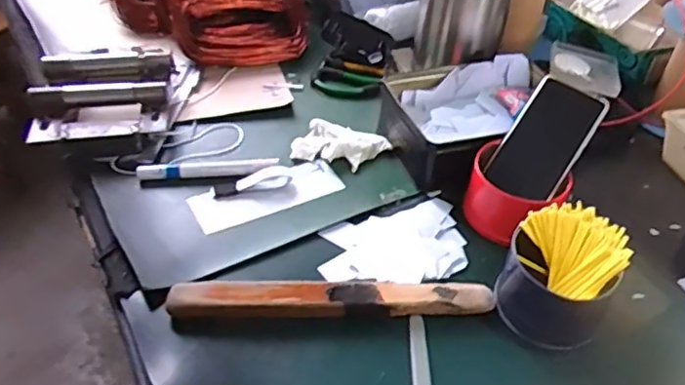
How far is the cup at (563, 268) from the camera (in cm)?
53.7
